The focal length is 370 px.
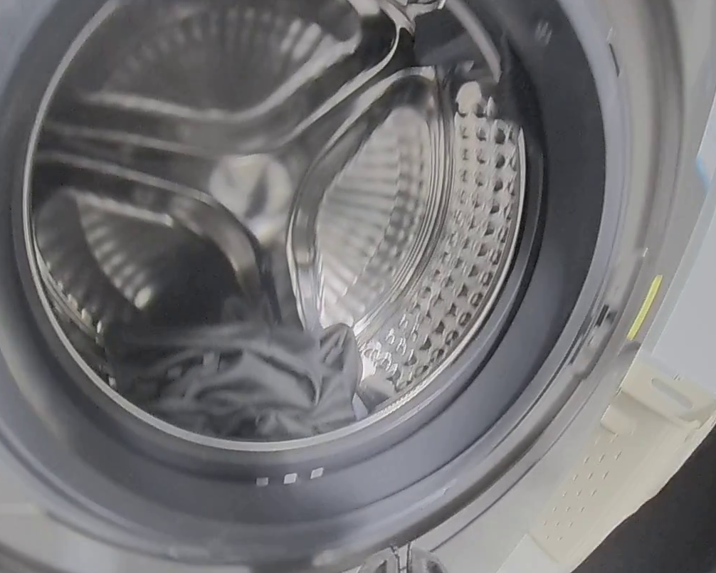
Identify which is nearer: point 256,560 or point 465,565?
point 256,560

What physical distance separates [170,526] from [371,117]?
42.7cm

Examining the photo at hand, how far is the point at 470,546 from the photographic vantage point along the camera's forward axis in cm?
28.6

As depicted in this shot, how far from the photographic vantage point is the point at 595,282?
0.694 ft

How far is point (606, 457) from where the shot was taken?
45.2 cm

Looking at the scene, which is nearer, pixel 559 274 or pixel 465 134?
pixel 559 274

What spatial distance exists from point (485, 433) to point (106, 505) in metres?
0.226

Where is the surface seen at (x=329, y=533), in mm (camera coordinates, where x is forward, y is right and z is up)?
(191, -20, -147)

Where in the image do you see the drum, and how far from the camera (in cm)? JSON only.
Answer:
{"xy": [282, 198], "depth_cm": 39.2}

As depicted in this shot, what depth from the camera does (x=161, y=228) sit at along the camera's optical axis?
36.4 cm

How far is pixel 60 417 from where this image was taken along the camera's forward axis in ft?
0.394

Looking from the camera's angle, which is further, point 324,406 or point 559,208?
point 324,406

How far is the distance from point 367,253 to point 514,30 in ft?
1.138

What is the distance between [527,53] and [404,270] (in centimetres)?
35.4

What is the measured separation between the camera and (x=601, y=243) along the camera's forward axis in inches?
7.92

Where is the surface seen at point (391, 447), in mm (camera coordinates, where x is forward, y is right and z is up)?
(257, 24, -120)

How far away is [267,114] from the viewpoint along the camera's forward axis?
1.177ft

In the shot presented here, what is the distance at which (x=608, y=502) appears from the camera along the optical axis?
0.440m
